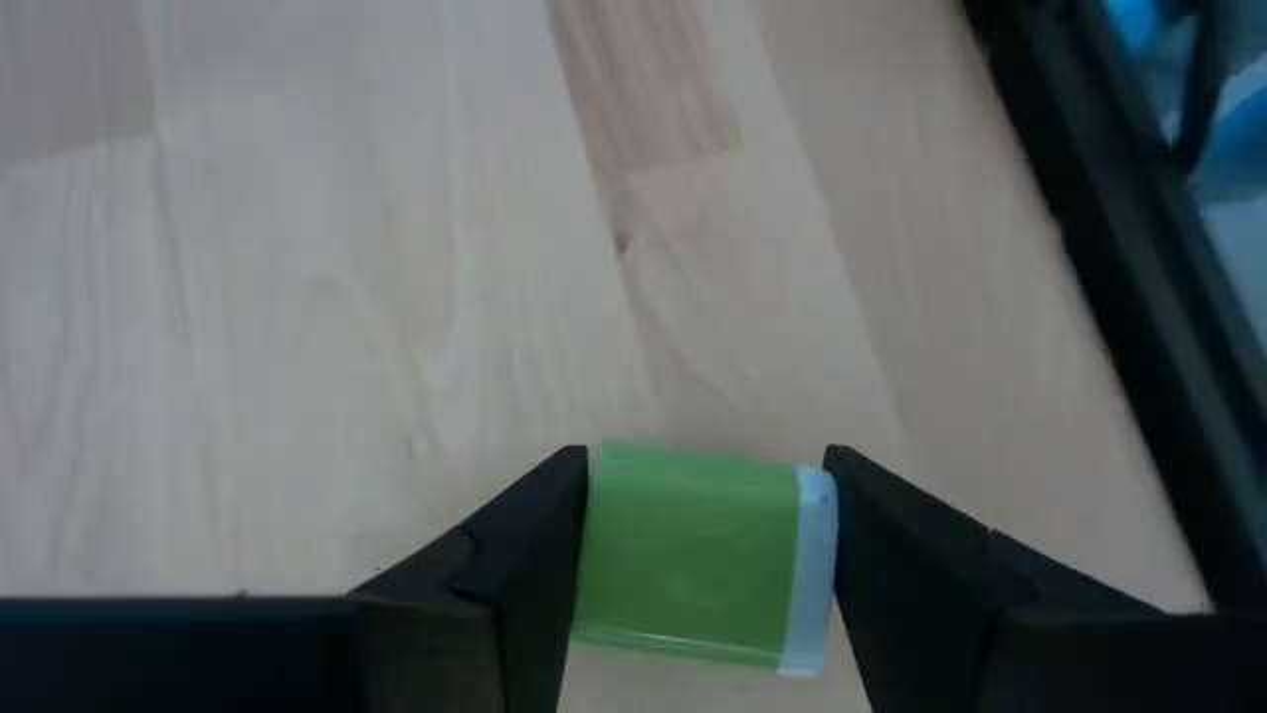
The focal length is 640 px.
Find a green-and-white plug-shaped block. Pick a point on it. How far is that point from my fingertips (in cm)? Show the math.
Where the fingertips would meet: at (698, 474), depth ≈ 11.0 cm
Green-and-white plug-shaped block: at (709, 525), depth ≈ 9.0 cm
Ahead = object depth - fingertip depth = 9.0 - 11.0 = -2.0 cm
Right of the fingertips ≈ 0.0 cm
Down from the fingertips ≈ 0.4 cm
Distance = √(ahead² + right² + down²) = √((-2.0)² + 0.0² + 0.4²) = 2.0 cm
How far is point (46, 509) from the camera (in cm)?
13.3
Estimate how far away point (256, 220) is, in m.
0.144
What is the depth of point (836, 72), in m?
0.149
